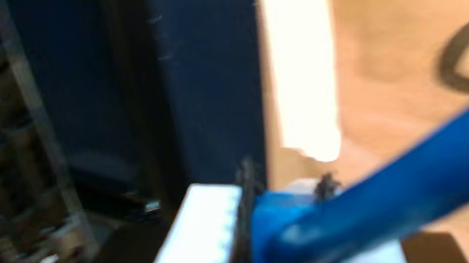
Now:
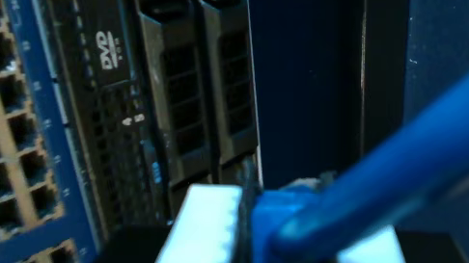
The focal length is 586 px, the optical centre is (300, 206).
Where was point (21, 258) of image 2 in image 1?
out of view
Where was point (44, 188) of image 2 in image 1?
out of view
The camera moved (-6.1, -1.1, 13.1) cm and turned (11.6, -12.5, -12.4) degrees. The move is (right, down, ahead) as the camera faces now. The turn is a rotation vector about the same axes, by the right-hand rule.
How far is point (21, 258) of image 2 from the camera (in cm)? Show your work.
Match in image 1: out of view, so can't triangulate
Depth by eye ~ 22.0 cm
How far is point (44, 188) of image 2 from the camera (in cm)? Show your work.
Match in image 1: out of view, so can't triangulate
Depth by eye ~ 21.8 cm
